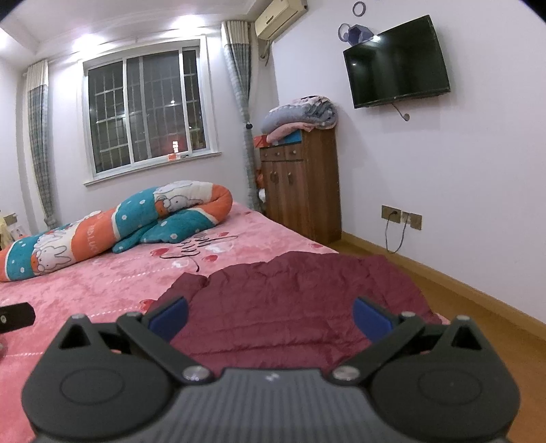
The camera sees the surface at column 242, row 41 at a depth of one hundred ninety-nine centimetres.
The estimated depth of the surface at column 377, row 203 from the camera is one hundred forty-nine centimetres.
The camera's distance to the wooden cabinet seen at column 300, row 184 comes out to one hundred seventy-nine centimetres.
Seen from the camera, the wall TV seen at column 396, row 61 lies at a depth of ninety-three centimetres.
Of the two, the surface at column 197, row 186 and the surface at column 359, row 198, the farther is the surface at column 359, row 198.
